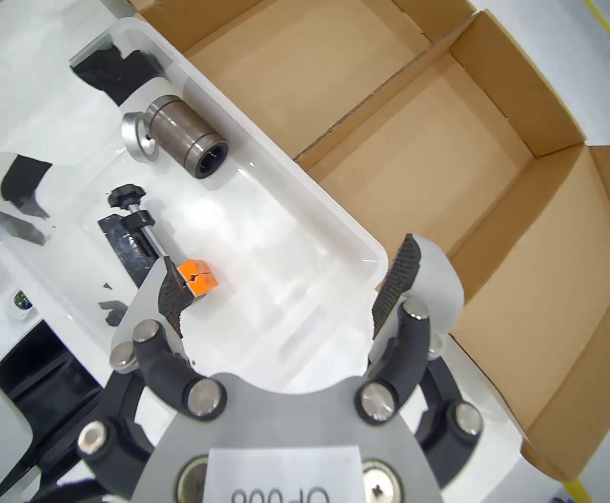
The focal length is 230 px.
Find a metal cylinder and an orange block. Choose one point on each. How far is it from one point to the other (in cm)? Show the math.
Metal cylinder: at (186, 135), depth ≈ 21.4 cm
Orange block: at (198, 278), depth ≈ 20.7 cm
Offset across the image ≈ 13.4 cm
Depth offset = 21.4 - 20.7 = 0.7 cm
Distance = √(offset across the image² + depth offset²) = √(13.4² + 0.7²) = 13.4 cm
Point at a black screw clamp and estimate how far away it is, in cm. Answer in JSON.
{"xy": [131, 238], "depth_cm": 20.5}
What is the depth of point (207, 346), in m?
0.26
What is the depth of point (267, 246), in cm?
26.5
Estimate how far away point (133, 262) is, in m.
0.20
